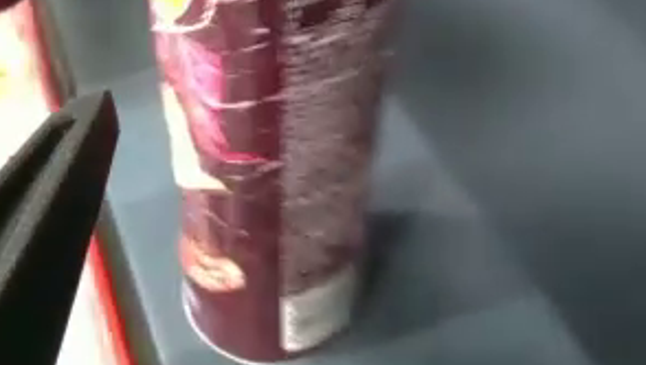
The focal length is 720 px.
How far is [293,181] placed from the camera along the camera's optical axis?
0.19 metres

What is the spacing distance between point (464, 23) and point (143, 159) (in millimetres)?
187

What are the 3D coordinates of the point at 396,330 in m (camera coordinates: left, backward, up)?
(-0.028, -0.272, -0.055)

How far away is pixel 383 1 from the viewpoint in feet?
0.52

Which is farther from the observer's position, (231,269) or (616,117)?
(616,117)

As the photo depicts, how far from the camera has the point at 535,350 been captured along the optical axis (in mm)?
268

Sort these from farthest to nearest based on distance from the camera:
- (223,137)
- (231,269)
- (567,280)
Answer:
(567,280) > (231,269) > (223,137)

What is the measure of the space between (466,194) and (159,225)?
0.430 feet

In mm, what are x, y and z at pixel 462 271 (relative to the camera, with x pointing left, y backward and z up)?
(-56, -289, -35)

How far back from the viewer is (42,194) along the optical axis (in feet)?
0.32

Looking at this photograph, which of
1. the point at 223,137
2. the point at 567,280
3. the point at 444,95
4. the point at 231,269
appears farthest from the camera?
the point at 444,95

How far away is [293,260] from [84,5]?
24.7cm

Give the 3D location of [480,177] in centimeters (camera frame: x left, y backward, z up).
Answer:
(-7.1, -32.0, 0.3)

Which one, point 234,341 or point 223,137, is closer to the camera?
point 223,137

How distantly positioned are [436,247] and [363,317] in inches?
1.78

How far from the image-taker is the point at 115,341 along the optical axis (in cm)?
26.3

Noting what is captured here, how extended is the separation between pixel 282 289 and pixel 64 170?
0.409 feet

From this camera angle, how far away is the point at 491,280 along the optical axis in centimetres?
28.7

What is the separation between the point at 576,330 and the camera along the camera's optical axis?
27.3 centimetres

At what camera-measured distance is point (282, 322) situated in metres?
0.23

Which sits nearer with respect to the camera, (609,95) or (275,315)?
(275,315)

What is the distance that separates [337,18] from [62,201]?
7.7 centimetres

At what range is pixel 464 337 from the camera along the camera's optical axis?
10.66 inches
